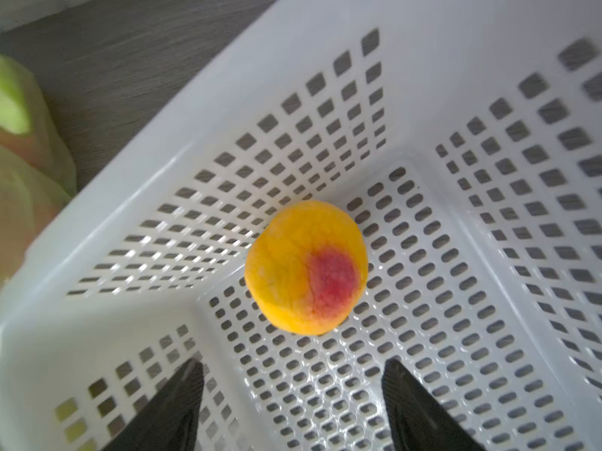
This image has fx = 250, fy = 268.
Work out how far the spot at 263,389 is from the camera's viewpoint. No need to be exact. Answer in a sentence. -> Relative to the camera, the spot at 263,389 sits at a depth of 19 cm.
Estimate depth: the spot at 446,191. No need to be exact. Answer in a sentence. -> The camera depth at the spot at 446,191 is 16 cm.
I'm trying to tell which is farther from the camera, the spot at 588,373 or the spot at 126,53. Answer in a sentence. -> Given the spot at 588,373 and the spot at 126,53, the farther one from the lens is the spot at 126,53.
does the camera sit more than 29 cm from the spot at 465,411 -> No
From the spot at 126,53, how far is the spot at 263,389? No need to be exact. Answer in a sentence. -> The direct distance between the spot at 126,53 and the spot at 263,389 works out to 28 cm.
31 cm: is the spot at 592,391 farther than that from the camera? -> No
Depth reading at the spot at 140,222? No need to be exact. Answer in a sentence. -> The z-distance from the camera to the spot at 140,222 is 10 cm.
